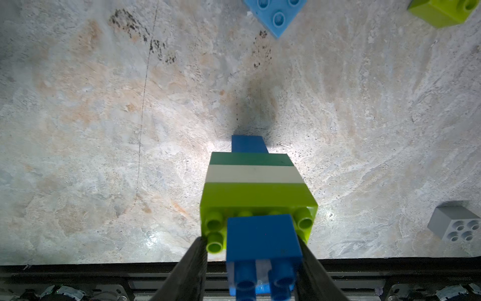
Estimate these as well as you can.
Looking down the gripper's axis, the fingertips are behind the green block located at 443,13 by 8.6 cm.
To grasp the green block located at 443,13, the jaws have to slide right.
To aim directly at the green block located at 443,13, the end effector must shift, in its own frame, up.
